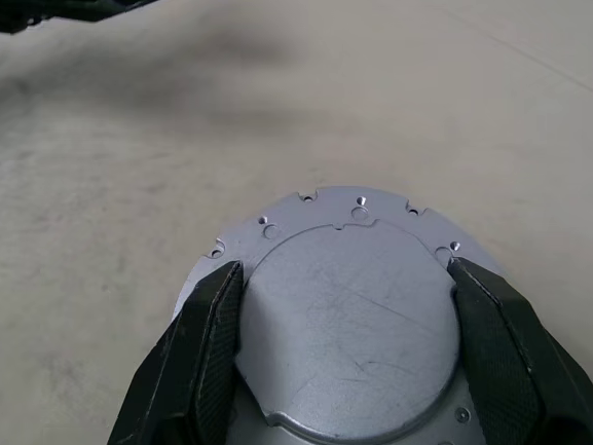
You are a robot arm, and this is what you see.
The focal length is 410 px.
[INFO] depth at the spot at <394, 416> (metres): 0.08
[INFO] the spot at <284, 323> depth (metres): 0.09
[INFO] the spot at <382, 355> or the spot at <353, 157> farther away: spot at <353, 157>
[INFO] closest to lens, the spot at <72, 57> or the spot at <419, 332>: spot at <419, 332>
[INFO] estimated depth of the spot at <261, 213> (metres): 0.12
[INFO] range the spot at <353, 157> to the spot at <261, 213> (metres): 0.06
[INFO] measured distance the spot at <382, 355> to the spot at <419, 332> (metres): 0.01
